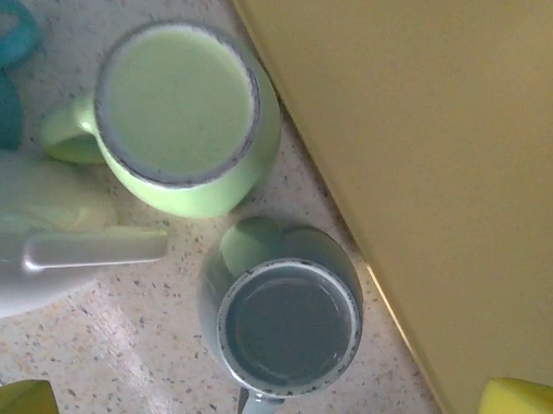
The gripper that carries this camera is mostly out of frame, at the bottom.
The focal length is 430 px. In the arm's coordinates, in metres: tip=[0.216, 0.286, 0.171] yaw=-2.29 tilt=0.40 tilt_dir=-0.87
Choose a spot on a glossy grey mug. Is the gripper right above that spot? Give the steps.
Glossy grey mug: pixel (288, 325)
Going straight down, the gripper lands at: (254, 328)
Offset right in the image ≈ 0.013 m
Offset up in the image ≈ 0.001 m
Image right, in the arm's axes = (cos(yaw), sin(yaw)) = (cos(-2.29), sin(-2.29)) = (-0.659, -0.752)
Image up, in the arm's axes = (-sin(yaw), cos(yaw)) = (0.752, -0.659)
Move = offset right × image right + offset up × image up = 0.013 × (-0.659, -0.752) + 0.001 × (0.752, -0.659) = (-0.008, -0.010) m
Target = tip + move = (0.216, 0.286) + (-0.008, -0.010) = (0.208, 0.276) m
Length of the move = √((-0.008)² + (-0.010)²) = 0.013 m
Lined up (within 0.02 m)? 0.013 < 0.02, so yes
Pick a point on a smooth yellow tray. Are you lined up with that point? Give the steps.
Smooth yellow tray: pixel (453, 141)
Going straight down, the gripper lands at: (254, 328)
Offset right in the image ≈ 0.122 m
Offset up in the image ≈ 0.084 m
Image right, in the arm's axes = (cos(yaw), sin(yaw)) = (cos(-2.29), sin(-2.29)) = (-0.659, -0.752)
Image up, in the arm's axes = (-sin(yaw), cos(yaw)) = (0.752, -0.659)
Move = offset right × image right + offset up × image up = 0.122 × (-0.659, -0.752) + 0.084 × (0.752, -0.659) = (-0.017, -0.147) m
Target = tip + move = (0.216, 0.286) + (-0.017, -0.147) = (0.199, 0.139) m
Length of the move = √((-0.017)² + (-0.147)²) = 0.148 m
Lined up (within 0.02 m)? 0.148 ≥ 0.02, so no
